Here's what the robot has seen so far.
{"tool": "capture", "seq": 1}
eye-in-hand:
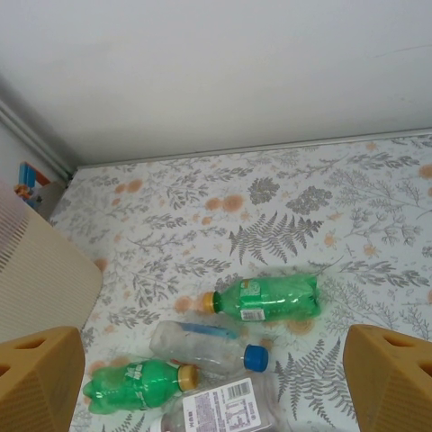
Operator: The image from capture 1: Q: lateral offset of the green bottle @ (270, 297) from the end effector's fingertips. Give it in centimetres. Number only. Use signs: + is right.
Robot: 7.4
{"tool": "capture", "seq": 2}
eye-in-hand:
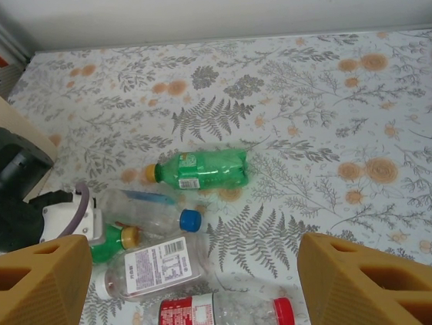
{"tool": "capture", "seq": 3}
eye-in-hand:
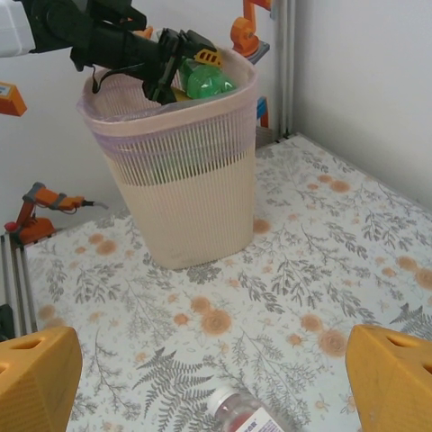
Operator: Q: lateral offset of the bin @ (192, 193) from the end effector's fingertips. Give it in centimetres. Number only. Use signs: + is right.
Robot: -2.8
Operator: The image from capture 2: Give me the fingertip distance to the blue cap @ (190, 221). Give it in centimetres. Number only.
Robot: 34.2
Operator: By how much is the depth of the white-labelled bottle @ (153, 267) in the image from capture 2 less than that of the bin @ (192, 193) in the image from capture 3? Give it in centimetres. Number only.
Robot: 11.1
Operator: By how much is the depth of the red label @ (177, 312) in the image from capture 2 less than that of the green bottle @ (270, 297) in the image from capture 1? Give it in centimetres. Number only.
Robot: 10.6
